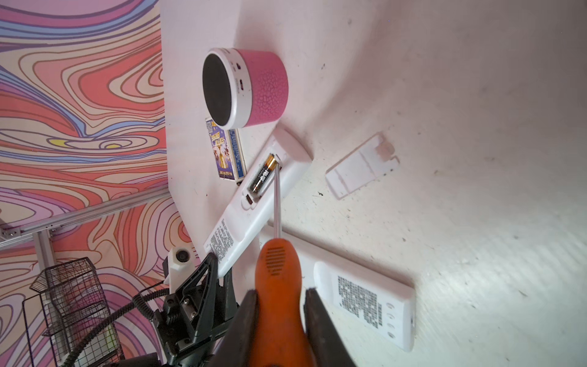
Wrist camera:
Can you tell me whether the orange-handled screwdriver at <275, 263> or the spot at pixel <132, 205> is closer to the camera?

orange-handled screwdriver at <275, 263>

What depth would a depth sensor at the camera report for the spot at pixel <365, 338> in centimeters? Round it.

21

Along the viewing direction, how far away is the white battery cover at <361, 165> in centimeters? Round it.

15

Depth of the spot at pixel <156, 167> from the viewer in centimeters? Round it.

74

How far is the spot at pixel <276, 170> to the orange-handled screwdriver at <275, 263> in centimeters? Round it.

10

